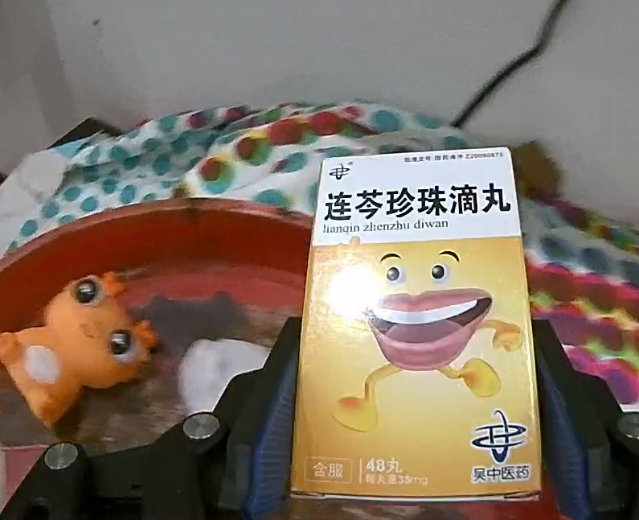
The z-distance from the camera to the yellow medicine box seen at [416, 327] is 99 millimetres.
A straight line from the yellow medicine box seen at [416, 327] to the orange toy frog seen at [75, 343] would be 176 millimetres long.
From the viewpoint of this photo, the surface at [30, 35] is 608 millimetres away.
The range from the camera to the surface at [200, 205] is 272 millimetres.
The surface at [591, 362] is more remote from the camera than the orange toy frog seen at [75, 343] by 48 millimetres.
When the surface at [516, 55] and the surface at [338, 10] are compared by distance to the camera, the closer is the surface at [516, 55].
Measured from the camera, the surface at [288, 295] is 282 millimetres away.
